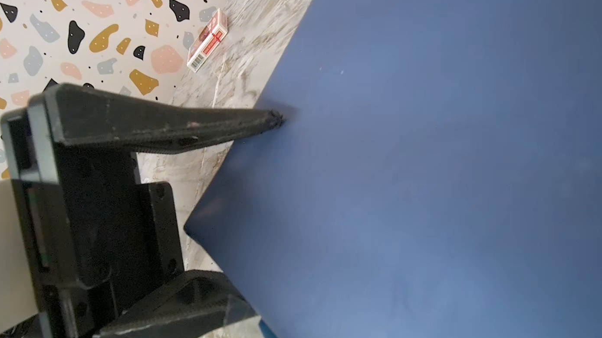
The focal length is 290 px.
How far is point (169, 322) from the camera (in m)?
0.11
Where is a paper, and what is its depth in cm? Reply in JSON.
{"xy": [465, 217], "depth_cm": 4.8}
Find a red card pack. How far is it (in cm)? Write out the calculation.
Location: (209, 40)
Endpoints: (189, 67), (225, 16)
Span in pixels = sqrt((225 - 189)^2 + (67 - 16)^2) = 62 px
Actual span: about 9.9 cm
Distance = focal length * actual span / span in pixels = 290 * 9.9 / 62 = 46.3 cm
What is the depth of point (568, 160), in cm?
4.2
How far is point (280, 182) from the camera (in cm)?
9.8
